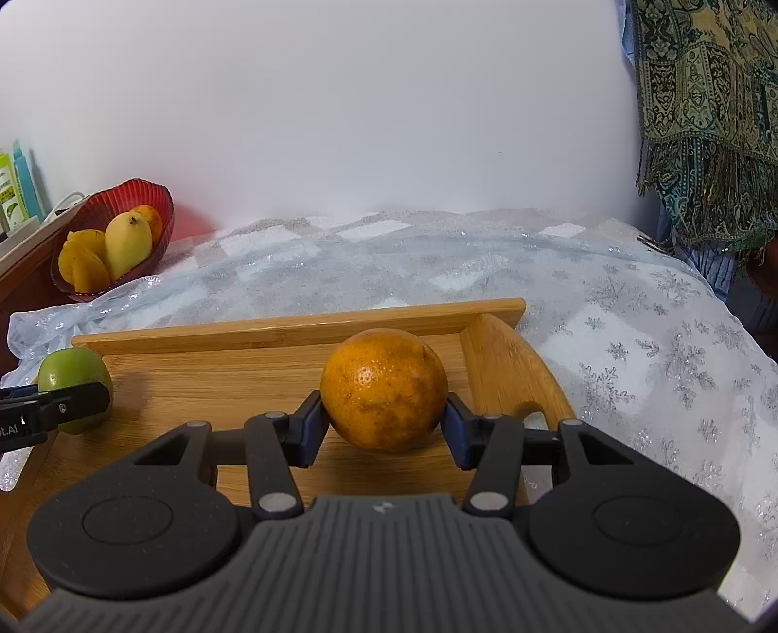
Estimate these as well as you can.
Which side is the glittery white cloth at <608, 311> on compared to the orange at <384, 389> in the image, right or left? right
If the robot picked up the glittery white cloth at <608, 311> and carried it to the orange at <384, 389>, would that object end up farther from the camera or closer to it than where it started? closer
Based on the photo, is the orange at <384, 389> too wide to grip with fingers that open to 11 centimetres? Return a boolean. false
